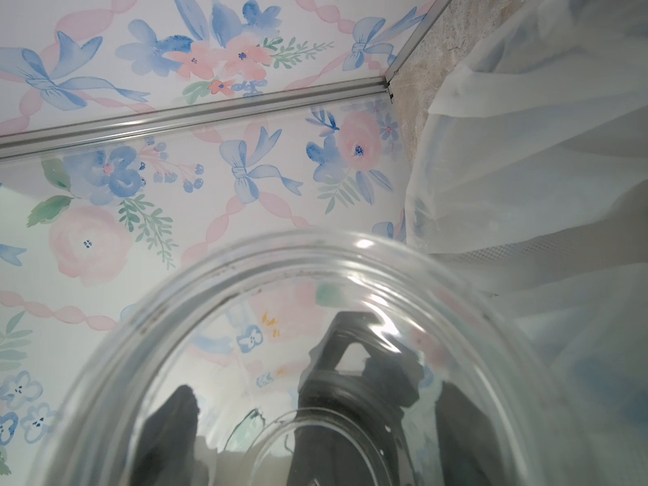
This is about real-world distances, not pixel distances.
The distance separating point column 281, row 101 and point column 62, row 71 is roughly 38.2 cm.
Point column 262, row 164 has a depth from the camera of 64.6 cm.
Of point column 78, row 32 and point column 587, row 16, the one sitting further away is point column 78, row 32.
In camera coordinates, point column 622, row 314 has a depth of 17.4 cm.
